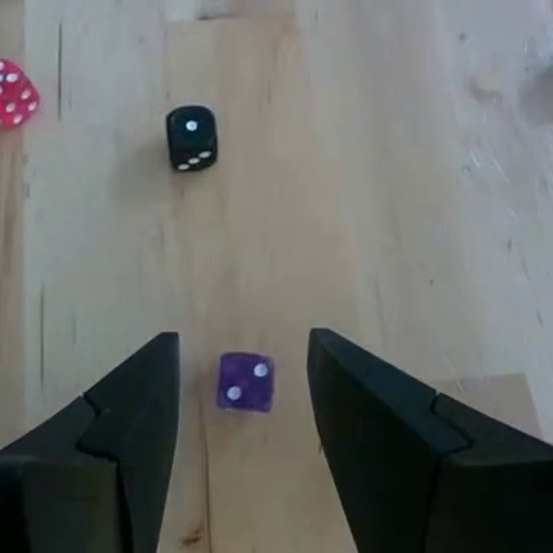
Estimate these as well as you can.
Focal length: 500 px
To grasp the tiny purple die @ column 245, row 383, the gripper must open about 13 mm.
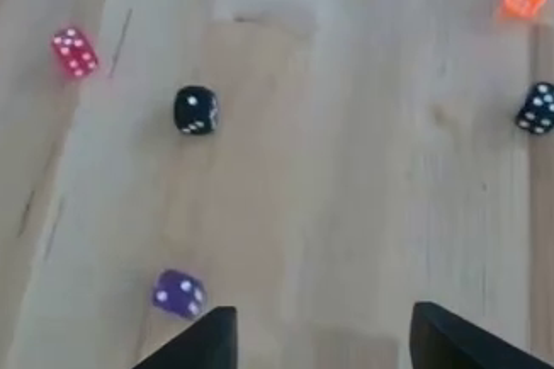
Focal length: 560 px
To grasp the purple die @ column 179, row 295, the gripper must open about 18 mm.
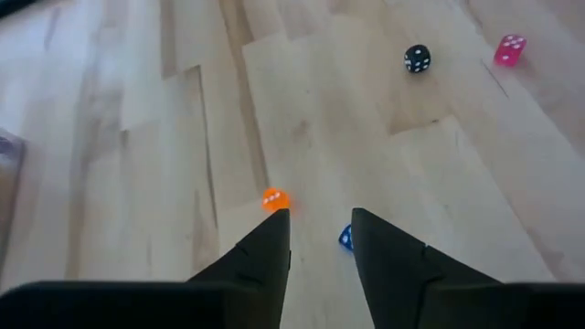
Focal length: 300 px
To grasp the tiny black die @ column 416, row 58, the gripper must open about 18 mm.
